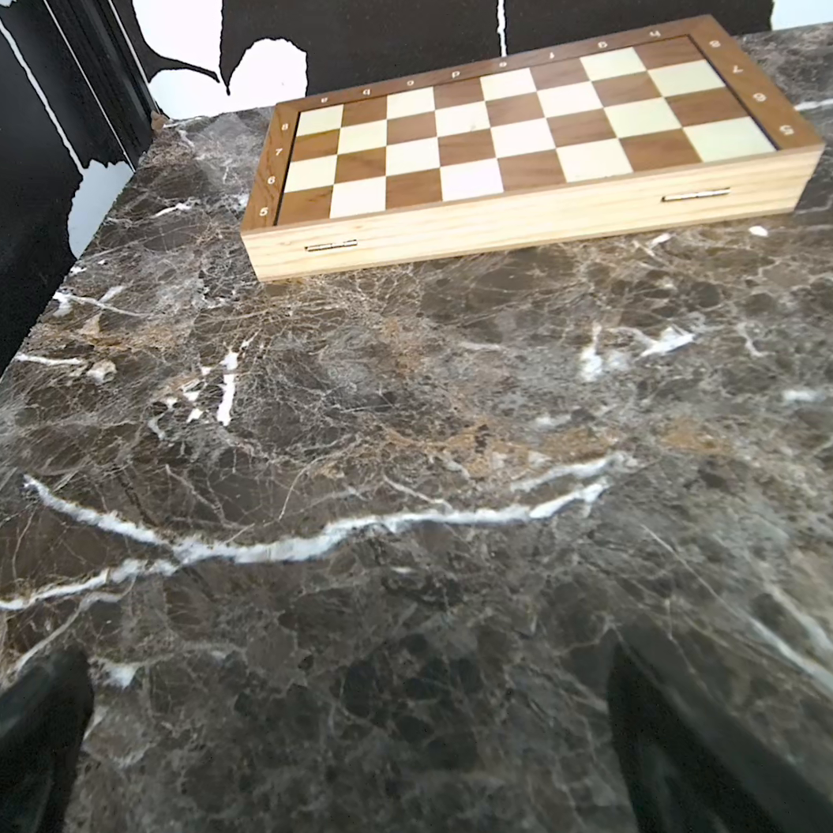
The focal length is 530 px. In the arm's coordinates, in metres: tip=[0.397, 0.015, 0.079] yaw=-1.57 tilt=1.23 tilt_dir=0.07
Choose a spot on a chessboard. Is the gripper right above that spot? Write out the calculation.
Chessboard: pixel (634, 130)
Spot straight below the gripper: (388, 743)
Error right in the image ≈ 0.127 m
Error up in the image ≈ 0.203 m
Image right, in the arm's axes = (cos(yaw), sin(yaw)) = (cos(-1.57), sin(-1.57)) = (0.001, -1.000)
Image up, in the arm's axes = (-sin(yaw), cos(yaw)) = (1.000, 0.001)
Move = error right · image right + error up · image up = 0.127 · (0.001, -1.000) + 0.203 · (1.000, 0.001) = (0.203, -0.127) m
New position = tip + move = (0.397, 0.015) + (0.203, -0.127) = (0.600, -0.112) m
Distance to move = √(0.203² + (-0.127)²) = 0.239 m
Lined up (within 0.02 m)? 0.239 ≥ 0.02, so no
